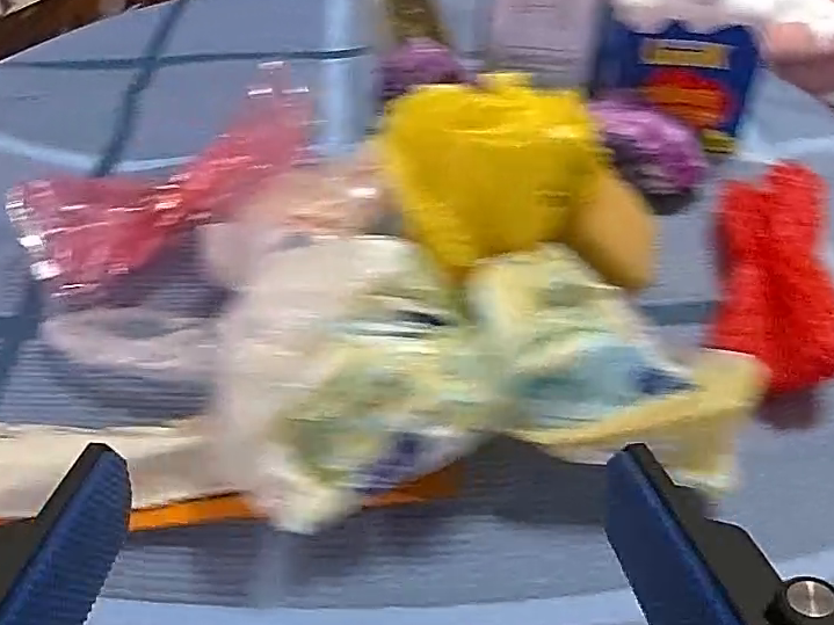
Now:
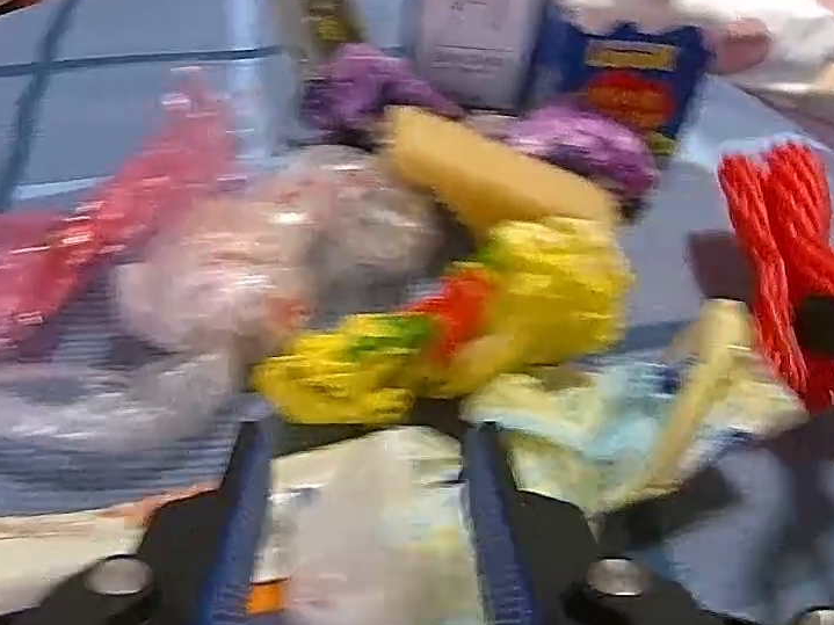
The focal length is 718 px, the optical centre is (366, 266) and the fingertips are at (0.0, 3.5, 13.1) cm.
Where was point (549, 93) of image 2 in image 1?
[609, 89]
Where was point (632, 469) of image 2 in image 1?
[613, 421]
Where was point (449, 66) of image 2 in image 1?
[520, 65]
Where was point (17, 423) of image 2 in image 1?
[101, 353]
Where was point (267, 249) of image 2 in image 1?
[333, 215]
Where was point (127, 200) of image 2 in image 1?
[211, 173]
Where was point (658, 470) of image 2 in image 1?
[636, 424]
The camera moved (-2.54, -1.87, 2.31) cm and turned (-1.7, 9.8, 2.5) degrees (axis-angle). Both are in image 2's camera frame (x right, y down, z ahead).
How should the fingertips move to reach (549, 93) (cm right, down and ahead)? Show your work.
Same point in image 1: (609, 89)
Lens distortion: too large to triangulate
Estimated depth ≈ 29.7 cm
Right of the camera ≈ 7.9 cm
Down from the camera ≈ -7.5 cm
From the fingertips = (right, down, depth) - fingertips = (7.9, -7.5, 29.7) - (0.0, 3.5, 13.1) = (7.9, -11.0, 16.6) cm
If I closed now, would that point be between the fingertips? no
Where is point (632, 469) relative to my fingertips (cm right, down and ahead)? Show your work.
Same point in image 1: (613, 421)
Lens distortion: large, but it mostly cancels out here
Without the rotation = (613, 421) rotated by (1.7, -9.8, -2.5) degrees = (487, 385)
Disparity in x = 487 - 632 = -145 px
Pixels from centre = 487 - 366 = 121 px
Depth = (focal length * move right - pixels from centre * move ahead) / disparity = (718 * (-2.54) - 121 * 2.31) / (-145) = (-1823.72 - 279.51) / (-145) = -2103.23 / (-145) = 14.5 cm
Right of the camera ≈ 5.8 cm
Down from the camera ≈ 4.4 cm
From the fingertips = (right, down, depth) - fingertips = (5.8, 4.4, 14.5) - (0.0, 3.5, 13.1) = (5.8, 0.9, 1.4) cm
If I closed now, would that point be between the fingertips? no
